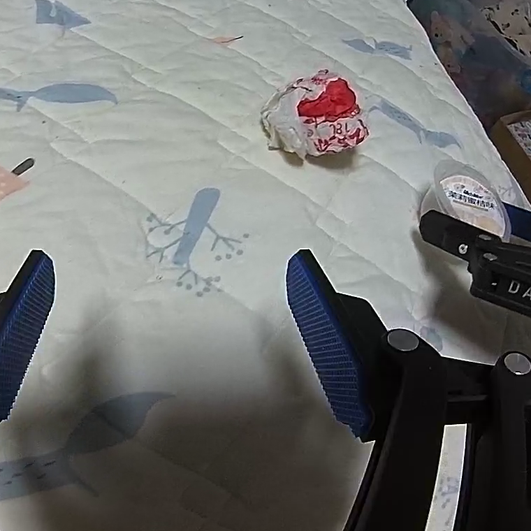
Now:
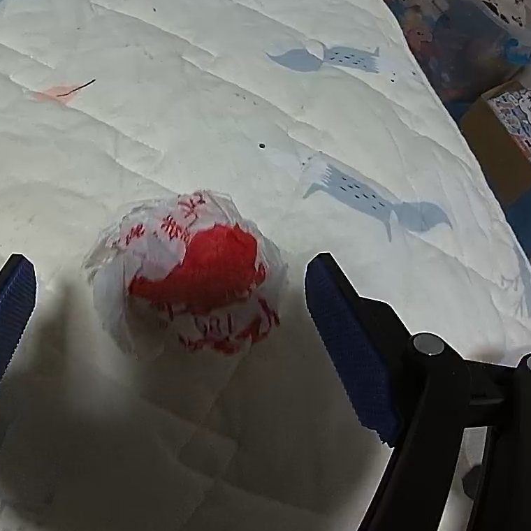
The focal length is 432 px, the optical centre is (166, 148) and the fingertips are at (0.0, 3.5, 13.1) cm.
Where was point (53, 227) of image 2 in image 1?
[235, 101]
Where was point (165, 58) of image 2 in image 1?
[281, 32]
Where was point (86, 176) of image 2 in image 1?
[247, 81]
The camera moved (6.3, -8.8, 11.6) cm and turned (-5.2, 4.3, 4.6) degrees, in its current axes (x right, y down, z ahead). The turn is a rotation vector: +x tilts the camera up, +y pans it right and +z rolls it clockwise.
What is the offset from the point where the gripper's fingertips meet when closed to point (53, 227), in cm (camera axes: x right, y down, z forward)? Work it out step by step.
In image 1: (235, 101)
Lens distortion: small
Without the rotation = (235, 101) rotated by (5.2, -4.3, -4.6) degrees = (197, 57)
Disparity in y = 57 - 227 = -170 px
Pixels from centre = 57 - 148 = -91 px
Depth = (focal length × move down - pixels from centre × move ahead) / disparity = (432 × (-8.8) - (-91) × 11.6) / (-170) = (-3801.6 - (-1055.6)) / (-170) = -2746 / (-170) = 16.2 cm
Right of the camera ≈ -4.4 cm
Down from the camera ≈ 3.1 cm
From the fingertips = (right, down, depth) - fingertips = (-4.4, 3.1, 16.2) - (0.0, 3.5, 13.1) = (-4.4, -0.4, 3.1) cm
Between the fingers? no
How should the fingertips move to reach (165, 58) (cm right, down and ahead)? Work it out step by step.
In image 1: (281, 32)
Lens distortion: too large to triangulate
Depth by eye ≈ 23.2 cm
Right of the camera = (x - centre x) × depth / focal length = (165 - 166) × 23.2 / 432 = -0.1 cm
Down from the camera = (y - centre y) × depth / focal length = (58 - 148) × 23.2 / 432 = -4.8 cm
From the fingertips = (right, down, depth) - fingertips = (-0.1, -4.8, 23.2) - (0.0, 3.5, 13.1) = (-0.1, -8.3, 10.1) cm
Between the fingers? no
